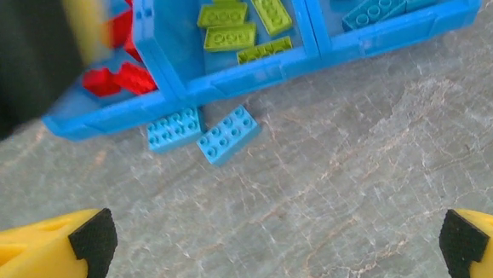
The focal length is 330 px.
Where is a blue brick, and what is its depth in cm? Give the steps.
Location: (239, 128)
Edges: (205, 156), (251, 117)
Size in the image = sqrt((251 - 205)**2 + (156 - 117)**2) = 60 px
Actual size ~ 6.3 cm
Depth = focal length * actual size / size in the image = 330 * 6.3 / 60 = 34.6 cm
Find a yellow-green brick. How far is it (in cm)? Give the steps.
Location: (275, 17)
Edges: (260, 18), (283, 5)
Size in the image = sqrt((283 - 260)**2 + (18 - 5)**2) = 26 px
Actual size ~ 3.2 cm
Depth = focal length * actual size / size in the image = 330 * 3.2 / 26 = 40.6 cm
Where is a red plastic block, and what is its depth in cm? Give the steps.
Location: (133, 77)
Edges: (131, 92), (142, 68)
Size in the image = sqrt((142 - 131)**2 + (92 - 68)**2) = 26 px
Actual size ~ 3.1 cm
Depth = focal length * actual size / size in the image = 330 * 3.1 / 26 = 39.3 cm
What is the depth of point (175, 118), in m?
0.376
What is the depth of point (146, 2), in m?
0.329
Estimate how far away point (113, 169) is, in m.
0.394
